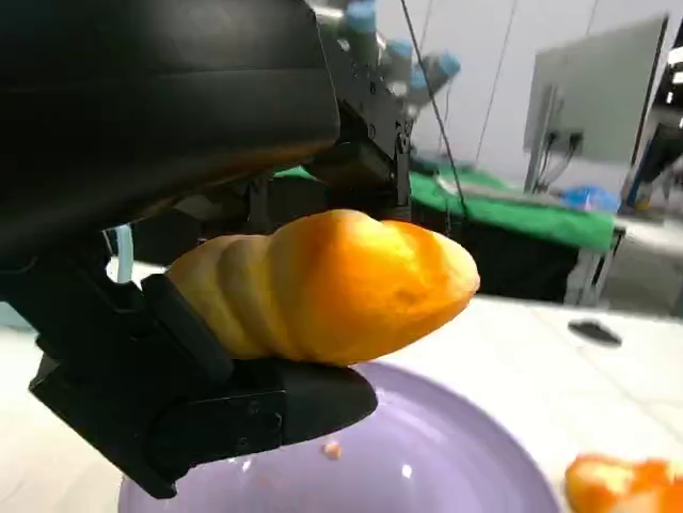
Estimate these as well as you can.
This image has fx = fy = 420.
I want to know how far the surface at (410, 399) is from the camera. Give it in mm. Answer in a sentence. -> The surface at (410, 399) is at a depth of 277 mm.
From this vantage point, how far off is the surface at (444, 33), in mm? Answer in a sentence. -> The surface at (444, 33) lies at roughly 1944 mm from the camera.
How far would I have to move to get from the surface at (473, 81) to the surface at (610, 97) in a straight line, in mm? Answer in a sentence. -> The actual distance between the surface at (473, 81) and the surface at (610, 97) is close to 968 mm.
